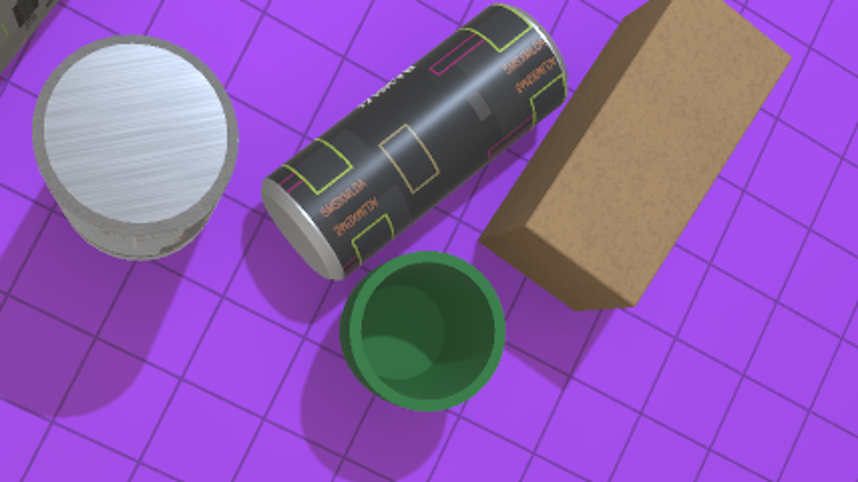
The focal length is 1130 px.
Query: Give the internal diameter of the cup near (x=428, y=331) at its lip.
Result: ~5 cm
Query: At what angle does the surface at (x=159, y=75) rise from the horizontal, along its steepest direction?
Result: ~0°
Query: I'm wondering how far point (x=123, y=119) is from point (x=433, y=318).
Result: ~19 cm
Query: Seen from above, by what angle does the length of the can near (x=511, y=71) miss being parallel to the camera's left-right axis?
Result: ~39°
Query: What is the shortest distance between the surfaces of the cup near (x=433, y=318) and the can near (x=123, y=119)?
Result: ~6 cm
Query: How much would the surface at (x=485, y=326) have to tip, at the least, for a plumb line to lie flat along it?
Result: ~3°
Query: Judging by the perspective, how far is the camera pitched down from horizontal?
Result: ~75°
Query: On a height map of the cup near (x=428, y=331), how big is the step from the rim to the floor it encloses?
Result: ~5 cm
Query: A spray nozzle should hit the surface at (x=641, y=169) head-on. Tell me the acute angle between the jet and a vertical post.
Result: ~0°
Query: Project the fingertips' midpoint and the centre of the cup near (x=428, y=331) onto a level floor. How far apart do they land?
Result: ~10 cm
